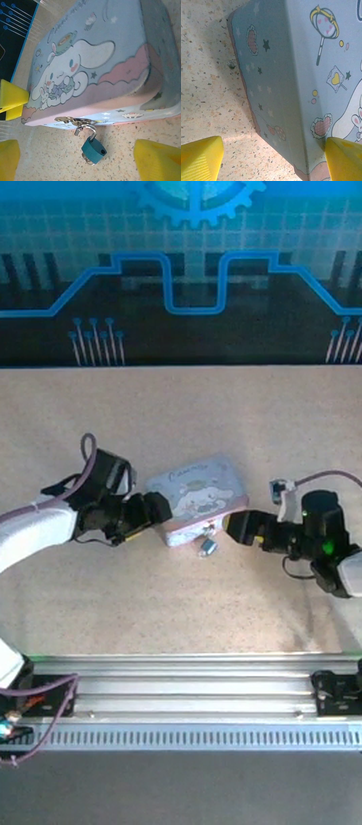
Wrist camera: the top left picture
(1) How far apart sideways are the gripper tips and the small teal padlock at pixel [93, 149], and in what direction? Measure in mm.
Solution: right 19 mm
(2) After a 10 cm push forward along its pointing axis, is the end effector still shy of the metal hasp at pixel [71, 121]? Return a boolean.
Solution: false
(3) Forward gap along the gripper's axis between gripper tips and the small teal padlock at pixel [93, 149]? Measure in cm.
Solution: about 4.4 cm
